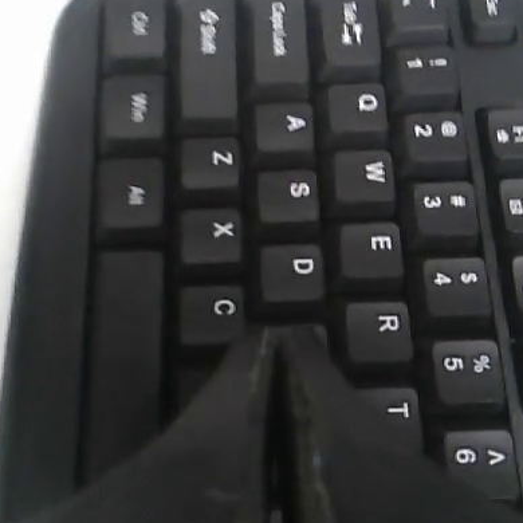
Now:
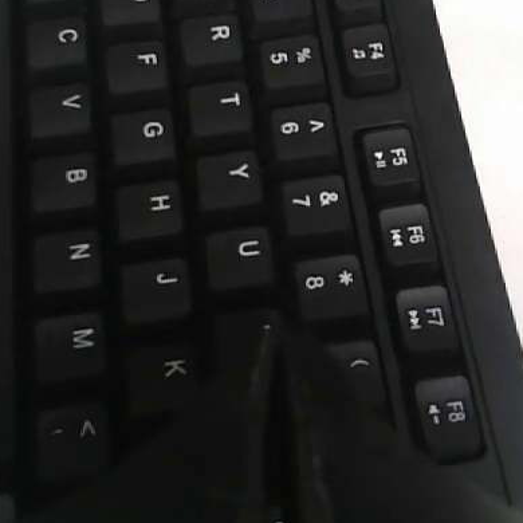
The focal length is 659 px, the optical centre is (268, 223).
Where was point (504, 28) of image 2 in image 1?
out of view
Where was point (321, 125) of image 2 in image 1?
[499, 456]
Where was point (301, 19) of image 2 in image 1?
[477, 316]
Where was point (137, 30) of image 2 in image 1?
[296, 306]
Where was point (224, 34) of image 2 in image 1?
[391, 324]
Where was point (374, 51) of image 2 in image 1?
out of view
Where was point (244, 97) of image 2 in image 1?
[412, 407]
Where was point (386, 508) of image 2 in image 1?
on the gripper
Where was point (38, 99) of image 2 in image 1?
[185, 383]
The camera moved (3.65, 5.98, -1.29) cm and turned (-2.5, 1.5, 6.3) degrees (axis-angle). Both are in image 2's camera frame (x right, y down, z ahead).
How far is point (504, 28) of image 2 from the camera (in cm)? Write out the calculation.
Same point in image 1: out of view, so can't triangulate
Depth by eye: about 17.8 cm
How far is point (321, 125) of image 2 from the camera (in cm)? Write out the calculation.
Same point in image 1: (499, 456)
Lens distortion: small
Corrected for the turn = (499, 456) rotated by (2.5, -1.5, -6.3) degrees = (499, 397)
Disparity in y = 397 - 125 = 272 px
Pixels from centre = 397 - 223 = 174 px
Depth = (focal length * move down - pixels from centre * move ahead) / disparity = (659 * 5.98 - 174 * (-1.29)) / 272 = (3940.82 - (-224.46)) / 272 = 4165.28 / 272 = 15.3 cm
